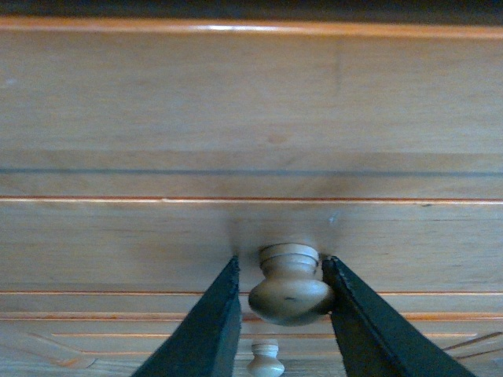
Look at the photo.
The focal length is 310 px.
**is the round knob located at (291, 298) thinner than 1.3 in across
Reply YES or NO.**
YES

